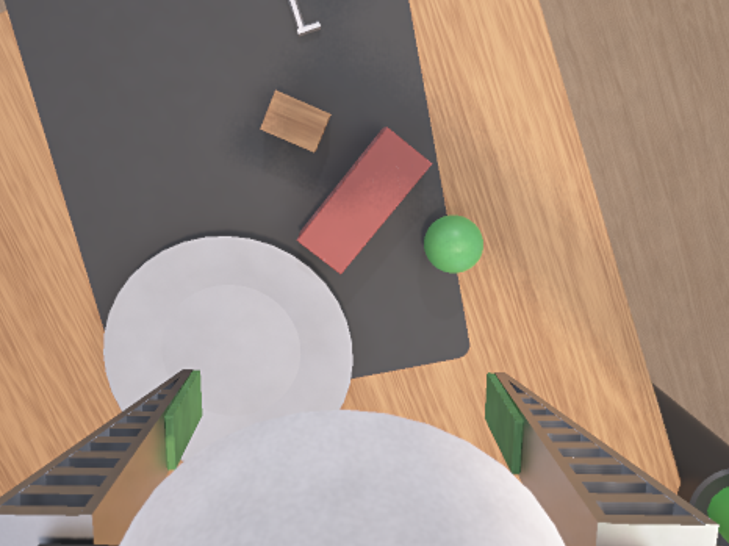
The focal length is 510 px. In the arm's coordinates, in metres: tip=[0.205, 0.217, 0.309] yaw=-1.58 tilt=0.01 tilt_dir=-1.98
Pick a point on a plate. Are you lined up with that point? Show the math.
Plate: at (230, 332)
Where the gripper would land: (340, 223)
Gap right in the picture ≈ -0.107 m
Gap up in the picture ≈ -0.114 m
Picture right, in the arm's axes = (cos(yaw), sin(yaw)) = (cos(-1.58), sin(-1.58)) = (-0.009, -1.000)
Picture up, in the arm's axes = (-sin(yaw), cos(yaw)) = (1.000, -0.009)
Move = gap right × picture right + gap up × picture up = -0.107 × (-0.009, -1.000) + (-0.114) × (1.000, -0.009) = (-0.113, 0.108) m
New position = tip + move = (0.205, 0.217) + (-0.113, 0.108) = (0.092, 0.325) m
Distance to move = √((-0.113)² + 0.108²) = 0.156 m
Lined up (within 0.02 m)? 0.156 ≥ 0.02, so no
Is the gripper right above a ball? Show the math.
Ball: at (454, 244)
Where the gripper would land: (340, 223)
Gap right in the picture ≈ 0.096 m
Gap up in the picture ≈ -0.016 m
Picture right, in the arm's axes = (cos(yaw), sin(yaw)) = (cos(-1.58), sin(-1.58)) = (-0.009, -1.000)
Picture up, in the arm's axes = (-sin(yaw), cos(yaw)) = (1.000, -0.009)
Move = gap right × picture right + gap up × picture up = 0.096 × (-0.009, -1.000) + (-0.016) × (1.000, -0.009) = (-0.017, -0.096) m
New position = tip + move = (0.205, 0.217) + (-0.017, -0.096) = (0.188, 0.121) m
Distance to move = √((-0.017)² + (-0.096)²) = 0.097 m
Lined up (within 0.02 m)? 0.097 ≥ 0.02, so no
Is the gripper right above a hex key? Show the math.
Hex key: at (296, 10)
Where the gripper would land: (340, 223)
Gap right in the picture ≈ -0.039 m
Gap up in the picture ≈ 0.183 m
Picture right, in the arm's axes = (cos(yaw), sin(yaw)) = (cos(-1.58), sin(-1.58)) = (-0.009, -1.000)
Picture up, in the arm's axes = (-sin(yaw), cos(yaw)) = (1.000, -0.009)
Move = gap right × picture right + gap up × picture up = -0.039 × (-0.009, -1.000) + 0.183 × (1.000, -0.009) = (0.183, 0.037) m
New position = tip + move = (0.205, 0.217) + (0.183, 0.037) = (0.388, 0.254) m
Distance to move = √(0.183² + 0.037²) = 0.187 m
Lined up (within 0.02 m)? 0.187 ≥ 0.02, so no
